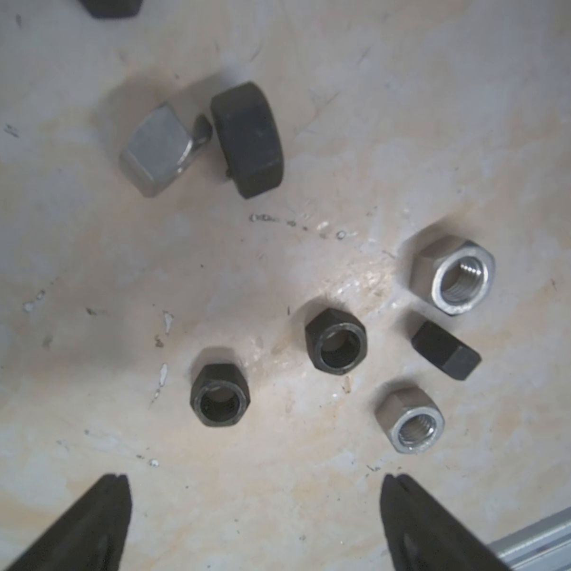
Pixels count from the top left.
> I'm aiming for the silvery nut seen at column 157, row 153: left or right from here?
Left.
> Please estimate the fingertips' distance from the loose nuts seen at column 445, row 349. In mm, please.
82 mm.
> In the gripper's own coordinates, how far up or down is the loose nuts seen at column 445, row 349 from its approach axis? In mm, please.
Up by 22 mm.
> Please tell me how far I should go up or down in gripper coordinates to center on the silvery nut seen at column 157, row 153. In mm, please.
Up by 83 mm.
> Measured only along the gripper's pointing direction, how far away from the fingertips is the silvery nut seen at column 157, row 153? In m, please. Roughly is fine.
0.02 m.
